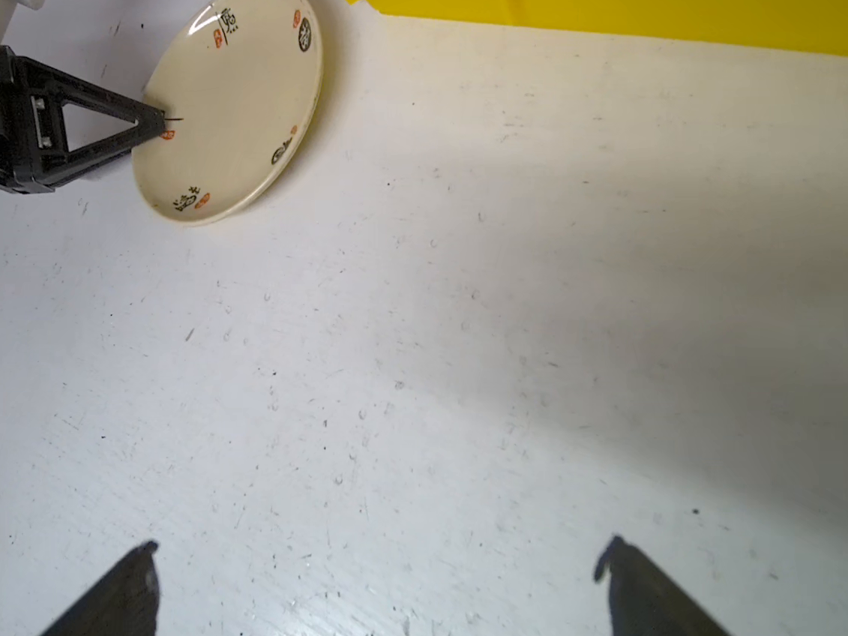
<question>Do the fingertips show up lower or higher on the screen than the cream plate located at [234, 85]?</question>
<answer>In the picture, the fingertips appear lower than the cream plate located at [234, 85].</answer>
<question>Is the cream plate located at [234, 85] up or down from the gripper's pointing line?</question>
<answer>It's up in the gripper's frame.</answer>
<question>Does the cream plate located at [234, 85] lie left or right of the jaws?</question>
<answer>My answer: left.</answer>
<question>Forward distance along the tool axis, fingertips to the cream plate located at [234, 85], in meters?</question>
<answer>Still 0.286 m.</answer>
